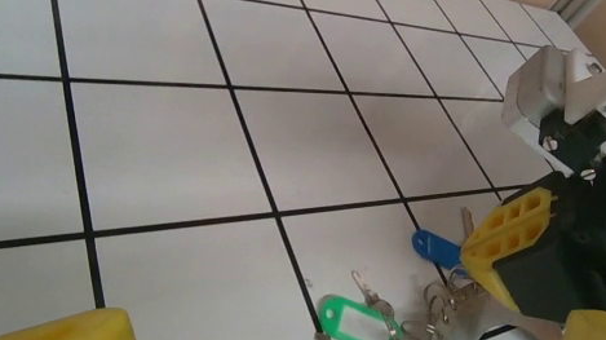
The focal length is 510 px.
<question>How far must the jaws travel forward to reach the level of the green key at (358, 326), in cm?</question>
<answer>13.4 cm ahead.</answer>
